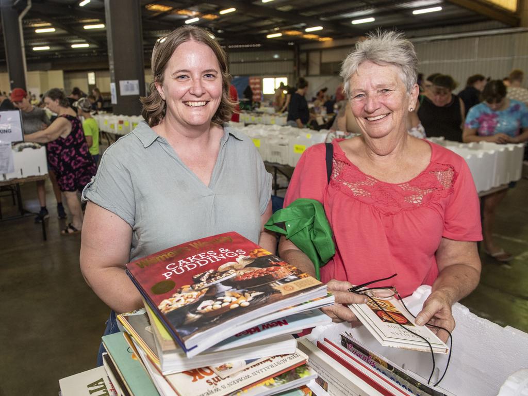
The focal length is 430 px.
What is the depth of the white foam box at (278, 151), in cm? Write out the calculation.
Edges: (263, 151), (289, 151)
True size: about 28.8 cm
Size in the image = 289 - 263 = 26 px
Distance = focal length * true size / size in the image = 430 * 28.8 / 26 = 476.3 cm
